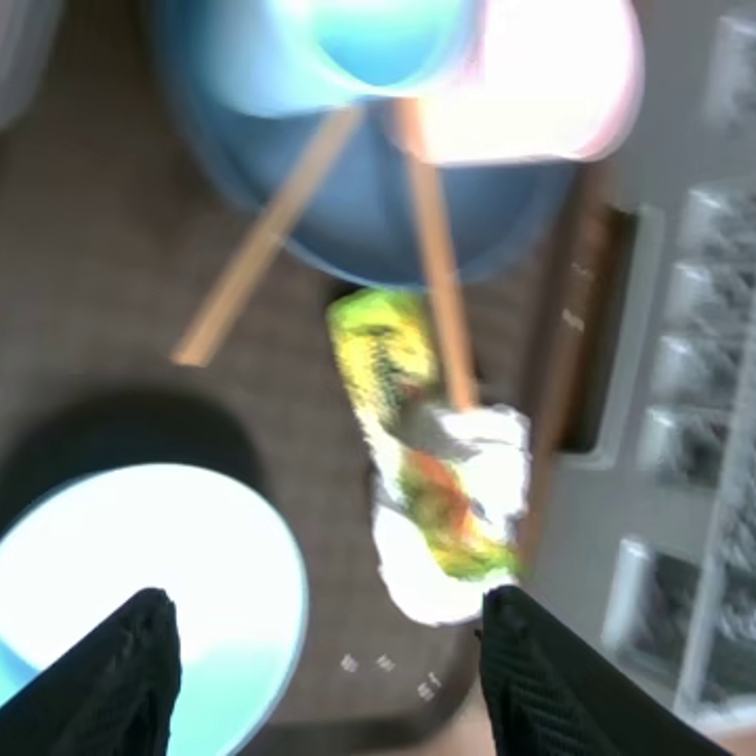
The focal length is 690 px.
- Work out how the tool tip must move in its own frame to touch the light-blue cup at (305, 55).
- Left: 4 mm, up: 70 mm, forward: 152 mm
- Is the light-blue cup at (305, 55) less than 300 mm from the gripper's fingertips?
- Yes
